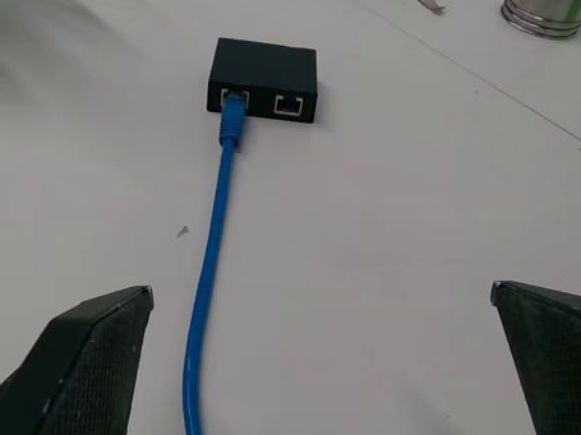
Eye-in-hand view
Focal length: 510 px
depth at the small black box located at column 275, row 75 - 9.9in
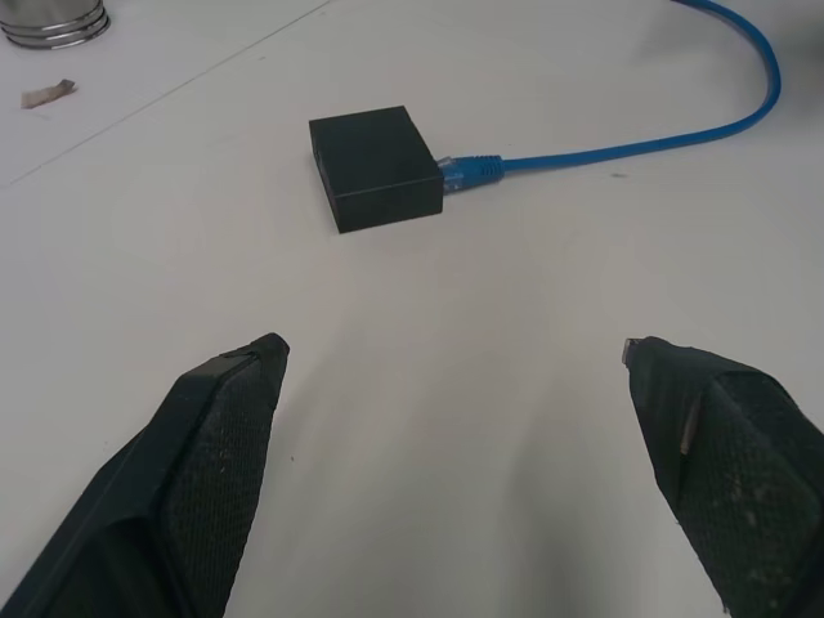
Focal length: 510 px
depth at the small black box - 7.7in
